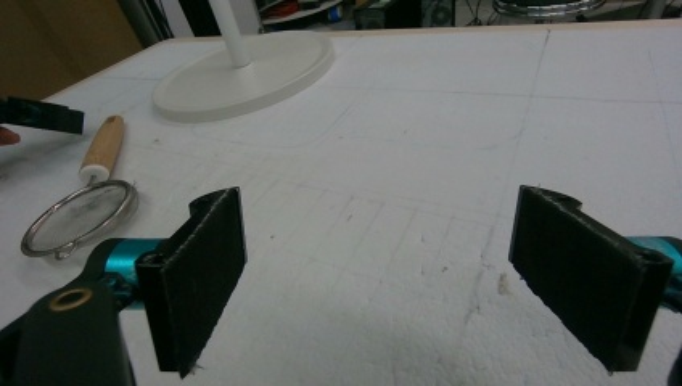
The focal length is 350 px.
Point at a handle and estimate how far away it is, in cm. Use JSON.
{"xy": [105, 147], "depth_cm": 29.4}
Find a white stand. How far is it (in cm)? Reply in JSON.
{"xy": [250, 76], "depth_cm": 36.7}
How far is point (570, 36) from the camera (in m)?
0.31
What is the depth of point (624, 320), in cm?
6.3
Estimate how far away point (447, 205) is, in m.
0.19
